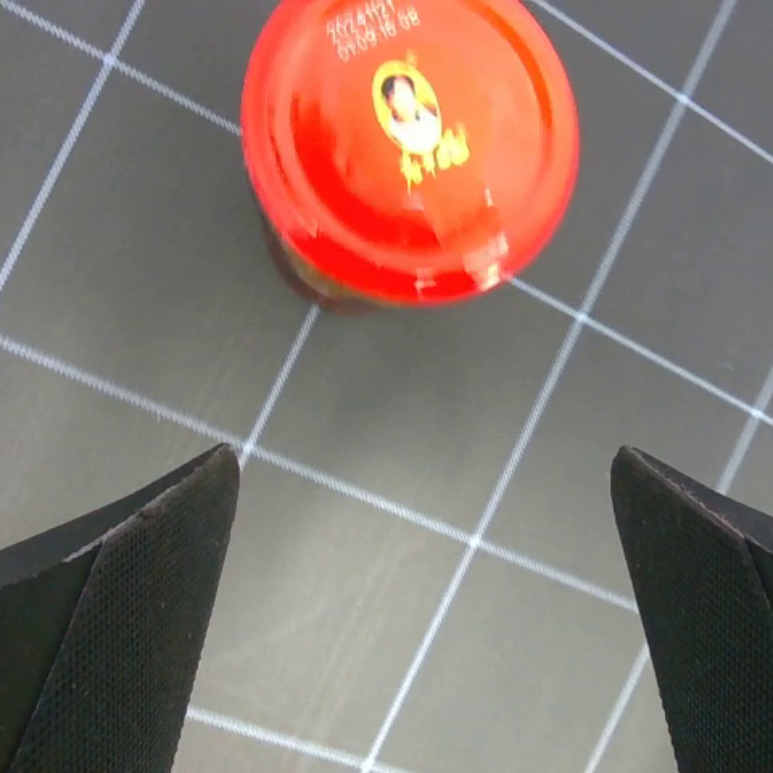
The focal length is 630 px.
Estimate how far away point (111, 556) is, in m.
0.091
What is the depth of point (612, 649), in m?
0.293
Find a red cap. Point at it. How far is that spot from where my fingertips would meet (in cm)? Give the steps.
Where the fingertips would meet: pixel (423, 467), depth ~ 14.9 cm
Red cap: pixel (413, 124), depth ~ 12.0 cm
Forward = object depth - fingertip depth = 12.0 - 14.9 = -2.9 cm
Right of the fingertips ~ -0.1 cm
Down from the fingertips ~ -6.9 cm
Total distance = sqrt(forward**2 + right**2 + down**2) = sqrt((-2.9)**2 + (-0.1)**2 + (-6.9)**2) = 7.5 cm
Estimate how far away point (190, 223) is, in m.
0.236
